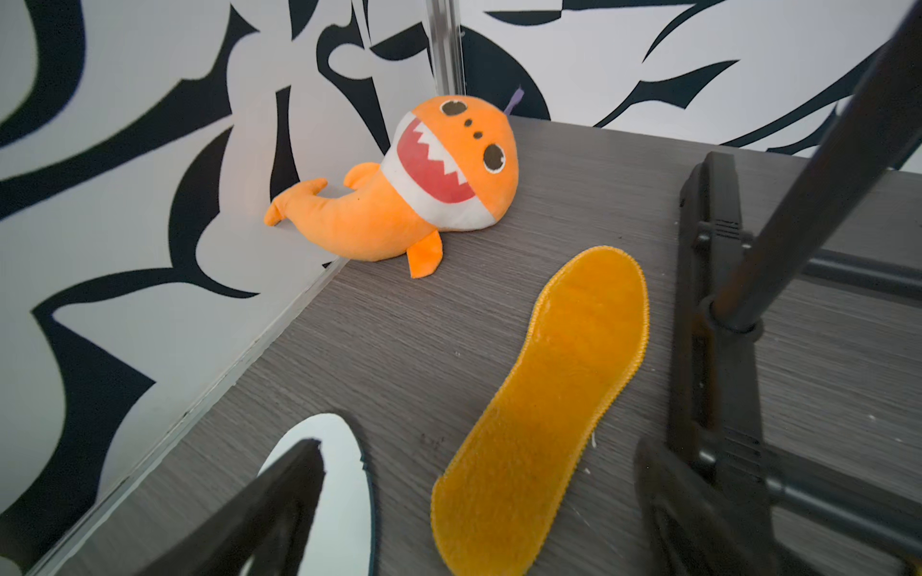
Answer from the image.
How far in front of the end effector tip, along its axis, is the orange insole? Use a full sentence.
Answer: Along where the gripper points, the separation between its tips and the orange insole is 8.3cm.
Is the orange insole leftward or rightward of the gripper? Use a full sentence.
Answer: With respect to the fingers, the orange insole is located on the right.
